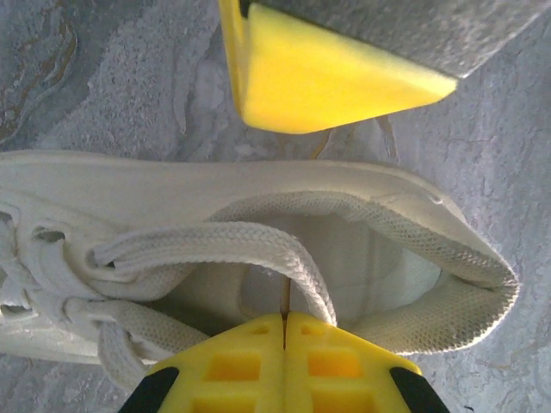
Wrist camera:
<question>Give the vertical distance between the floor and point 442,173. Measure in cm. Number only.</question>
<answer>0.0</answer>
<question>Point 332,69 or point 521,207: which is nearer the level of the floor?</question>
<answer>point 521,207</answer>
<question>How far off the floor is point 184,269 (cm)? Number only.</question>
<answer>8.5</answer>
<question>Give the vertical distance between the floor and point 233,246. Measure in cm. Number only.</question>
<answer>9.2</answer>
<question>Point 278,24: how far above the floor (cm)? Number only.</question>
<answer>13.0</answer>
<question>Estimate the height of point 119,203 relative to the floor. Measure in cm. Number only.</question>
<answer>6.3</answer>
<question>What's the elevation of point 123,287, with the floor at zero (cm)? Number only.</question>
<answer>8.3</answer>
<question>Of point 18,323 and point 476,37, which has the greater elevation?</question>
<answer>point 476,37</answer>
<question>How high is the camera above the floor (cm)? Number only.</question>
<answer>17.2</answer>
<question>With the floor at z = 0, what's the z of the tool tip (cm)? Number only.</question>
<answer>8.1</answer>
